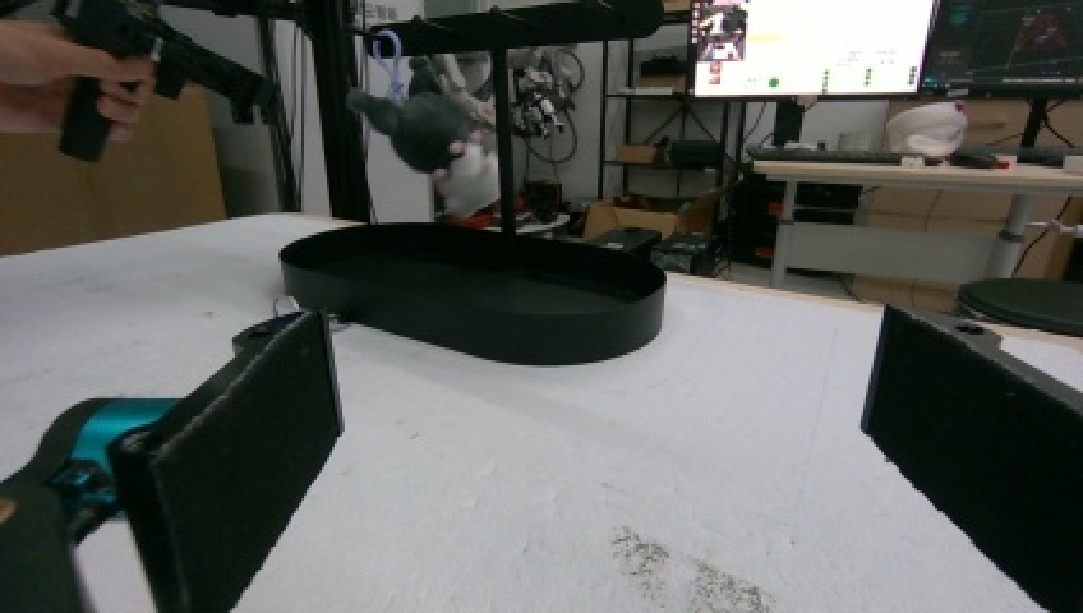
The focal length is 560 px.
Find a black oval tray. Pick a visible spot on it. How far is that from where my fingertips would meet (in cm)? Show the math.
Where the fingertips would meet: pixel (585, 338), depth ≈ 11.2 cm
Black oval tray: pixel (509, 320), depth ≈ 29.7 cm
Ahead = object depth - fingertip depth = 29.7 - 11.2 = 18.5 cm
Right of the fingertips ≈ -2.6 cm
Down from the fingertips ≈ 0.1 cm
Total distance = sqrt(ahead^2 + right^2 + down^2) = sqrt(18.5^2 + (-2.6)^2 + 0.1^2) = 18.7 cm
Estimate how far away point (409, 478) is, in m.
0.210
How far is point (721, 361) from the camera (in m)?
0.308
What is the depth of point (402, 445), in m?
0.231
